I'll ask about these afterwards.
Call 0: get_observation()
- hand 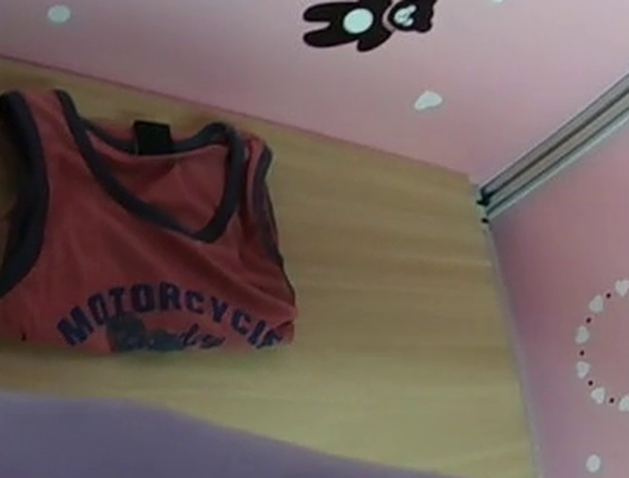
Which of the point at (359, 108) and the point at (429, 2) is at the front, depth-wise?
point at (429, 2)
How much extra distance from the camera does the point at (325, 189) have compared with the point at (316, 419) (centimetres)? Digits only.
14.6
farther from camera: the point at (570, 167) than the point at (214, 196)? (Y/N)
Y
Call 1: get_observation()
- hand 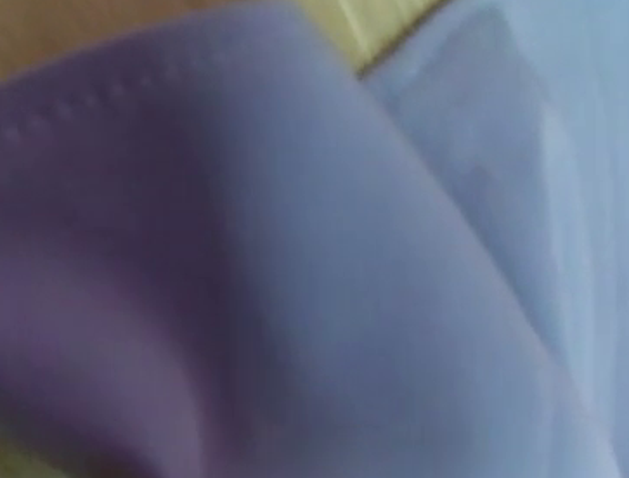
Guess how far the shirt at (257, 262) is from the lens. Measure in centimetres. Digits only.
12.9
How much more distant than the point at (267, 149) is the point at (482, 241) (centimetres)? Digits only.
4.5
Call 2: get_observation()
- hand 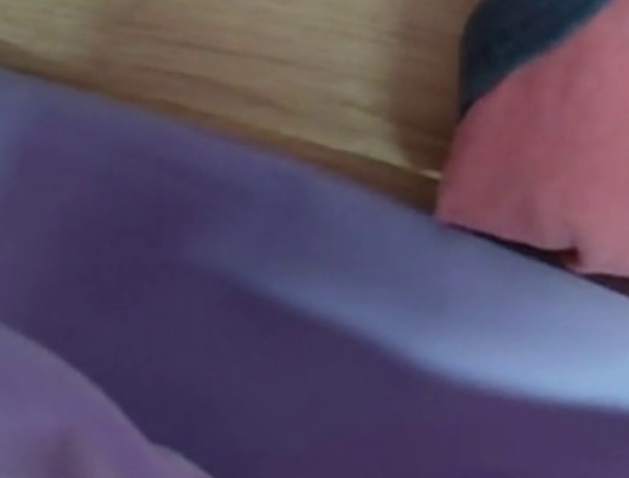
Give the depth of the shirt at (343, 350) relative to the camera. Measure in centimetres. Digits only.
14.5
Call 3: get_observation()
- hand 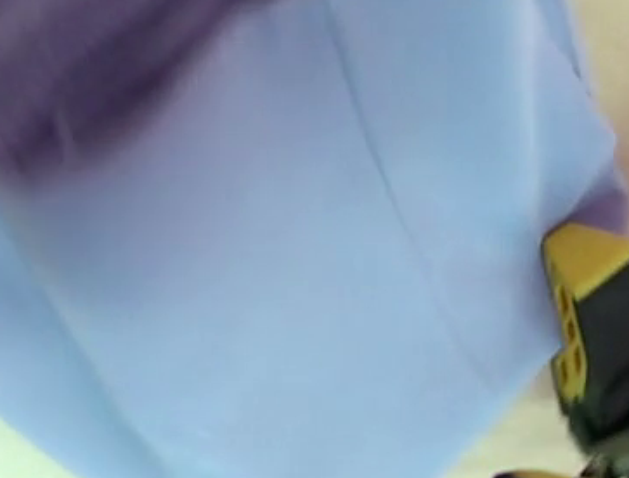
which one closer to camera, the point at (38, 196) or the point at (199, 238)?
point at (38, 196)
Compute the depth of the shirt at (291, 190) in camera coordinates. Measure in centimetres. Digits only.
20.0
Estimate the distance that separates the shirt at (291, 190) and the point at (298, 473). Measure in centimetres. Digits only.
9.8
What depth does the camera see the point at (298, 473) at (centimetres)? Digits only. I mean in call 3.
23.6
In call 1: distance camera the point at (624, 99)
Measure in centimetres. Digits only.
23.5
